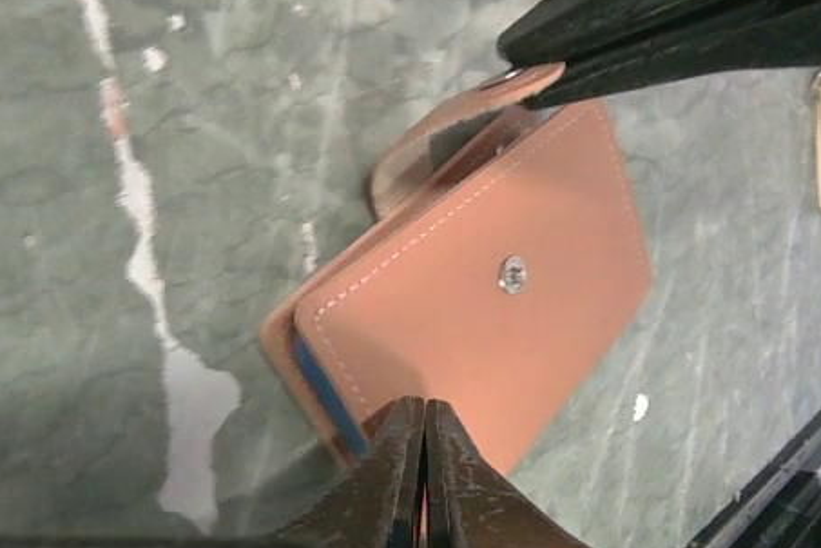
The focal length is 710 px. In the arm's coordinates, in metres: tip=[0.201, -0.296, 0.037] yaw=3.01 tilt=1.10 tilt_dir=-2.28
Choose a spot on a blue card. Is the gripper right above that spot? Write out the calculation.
Blue card: at (321, 387)
Where the gripper would land: (356, 405)
Error right in the picture ≈ -0.017 m
Error up in the picture ≈ 0.007 m
Picture right, in the arm's axes = (cos(yaw), sin(yaw)) = (cos(3.01), sin(3.01)) = (-0.991, 0.131)
Picture up, in the arm's axes = (-sin(yaw), cos(yaw)) = (-0.131, -0.991)
Move = error right × picture right + error up × picture up = -0.017 × (-0.991, 0.131) + 0.007 × (-0.131, -0.991) = (0.016, -0.009) m
Target = tip + move = (0.201, -0.296) + (0.016, -0.009) = (0.217, -0.305) m
Distance to move = √(0.016² + (-0.009)²) = 0.018 m
Lined up (within 0.02 m)? 0.018 < 0.02, so yes
